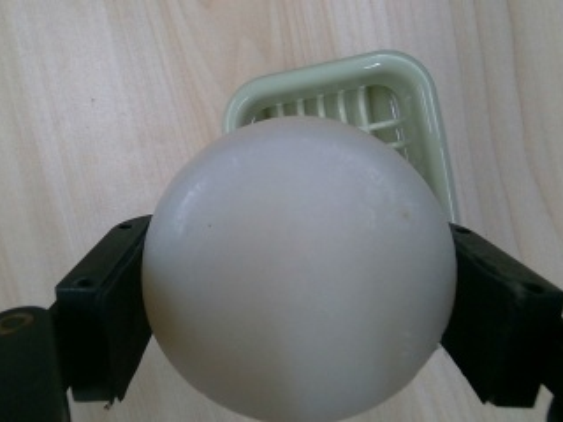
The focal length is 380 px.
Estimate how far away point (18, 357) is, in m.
0.06
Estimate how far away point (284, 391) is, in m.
0.07
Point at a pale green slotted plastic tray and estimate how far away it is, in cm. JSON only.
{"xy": [370, 90], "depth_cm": 16.2}
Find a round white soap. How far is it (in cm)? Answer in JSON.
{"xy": [299, 268], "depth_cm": 6.9}
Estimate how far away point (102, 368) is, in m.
0.07
